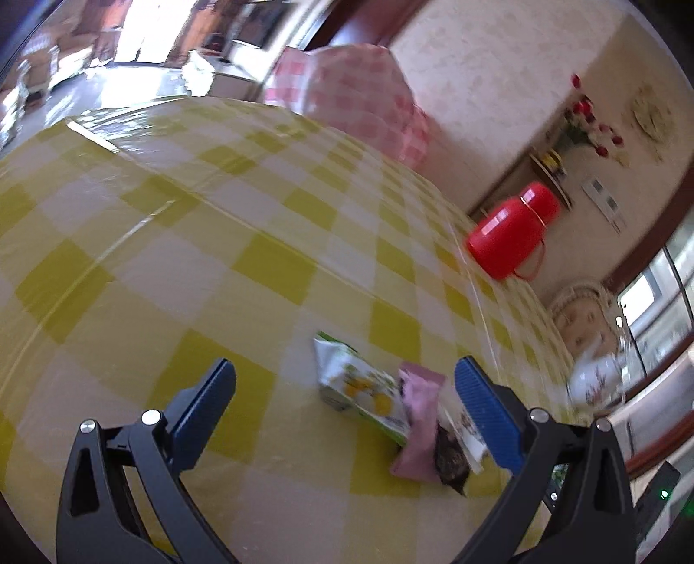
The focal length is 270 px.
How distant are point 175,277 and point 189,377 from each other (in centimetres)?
6.4

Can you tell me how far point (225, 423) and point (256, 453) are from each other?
0.069 feet

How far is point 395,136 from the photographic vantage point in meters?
0.99

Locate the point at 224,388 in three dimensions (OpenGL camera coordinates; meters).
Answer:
(-0.049, -0.042, -0.095)

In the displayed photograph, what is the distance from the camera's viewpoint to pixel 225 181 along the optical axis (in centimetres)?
22.6

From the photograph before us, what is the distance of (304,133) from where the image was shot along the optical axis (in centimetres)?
45.6

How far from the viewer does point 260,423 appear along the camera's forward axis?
117mm

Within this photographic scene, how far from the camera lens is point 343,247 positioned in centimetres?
26.4

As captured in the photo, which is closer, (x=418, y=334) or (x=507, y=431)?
(x=507, y=431)

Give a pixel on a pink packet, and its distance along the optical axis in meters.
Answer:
(419,417), 0.148 meters

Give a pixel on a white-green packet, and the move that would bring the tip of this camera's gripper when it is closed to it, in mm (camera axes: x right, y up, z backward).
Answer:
(360, 391), offset (8, -19, 2)

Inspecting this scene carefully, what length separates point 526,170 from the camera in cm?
92.6

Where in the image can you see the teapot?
[597,382]

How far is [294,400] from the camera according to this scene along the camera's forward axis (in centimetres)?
13.7

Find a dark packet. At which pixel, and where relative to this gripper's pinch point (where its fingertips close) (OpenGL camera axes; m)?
(451, 456), offset (0.067, -0.074, -0.005)

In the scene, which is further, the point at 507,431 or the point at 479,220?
the point at 479,220

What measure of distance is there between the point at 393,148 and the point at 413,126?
189mm

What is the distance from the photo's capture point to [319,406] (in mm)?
142

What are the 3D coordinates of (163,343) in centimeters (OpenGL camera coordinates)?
(-9.4, -3.0, -11.2)

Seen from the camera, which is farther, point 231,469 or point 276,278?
point 276,278

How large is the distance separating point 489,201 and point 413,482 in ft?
3.95
